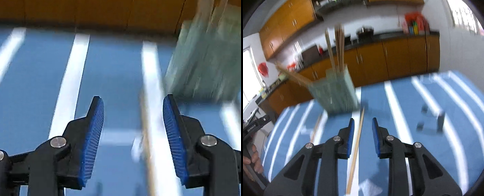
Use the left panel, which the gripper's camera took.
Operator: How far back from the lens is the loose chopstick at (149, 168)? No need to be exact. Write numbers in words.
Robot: two hundred sixty millimetres
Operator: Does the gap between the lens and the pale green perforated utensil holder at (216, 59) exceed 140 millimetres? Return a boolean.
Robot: true
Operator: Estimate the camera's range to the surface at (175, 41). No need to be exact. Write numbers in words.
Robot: one thousand six hundred twenty-six millimetres
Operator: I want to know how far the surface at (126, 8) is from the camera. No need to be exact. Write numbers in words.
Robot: one thousand three hundred seventy-seven millimetres
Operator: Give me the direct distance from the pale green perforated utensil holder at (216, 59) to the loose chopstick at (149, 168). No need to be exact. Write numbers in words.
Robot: one hundred sixty-eight millimetres
